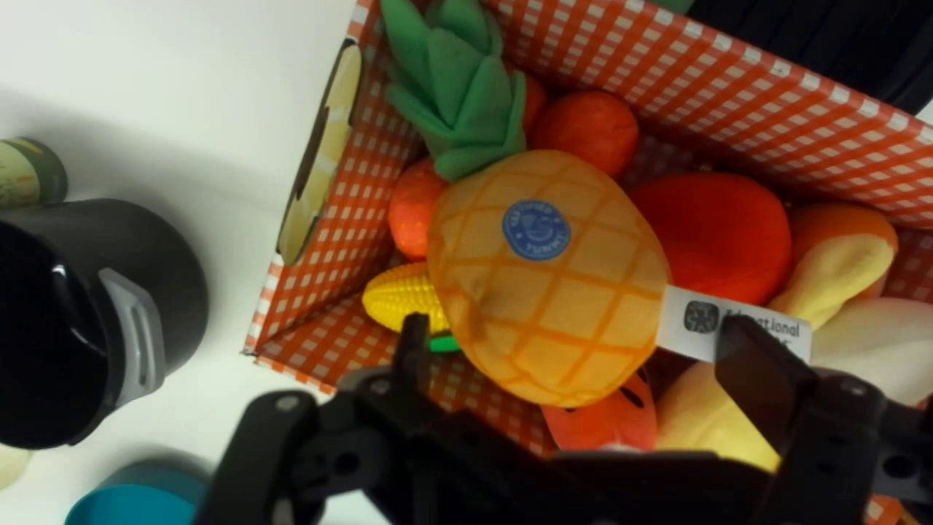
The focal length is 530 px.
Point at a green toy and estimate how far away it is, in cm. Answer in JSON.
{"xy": [455, 93], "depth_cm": 19.5}
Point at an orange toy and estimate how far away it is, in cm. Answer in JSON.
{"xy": [587, 126], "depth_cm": 22.8}
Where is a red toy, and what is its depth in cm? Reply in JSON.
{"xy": [419, 187], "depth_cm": 24.1}
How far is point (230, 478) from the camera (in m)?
0.088
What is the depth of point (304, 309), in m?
0.238
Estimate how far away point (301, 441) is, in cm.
10.0
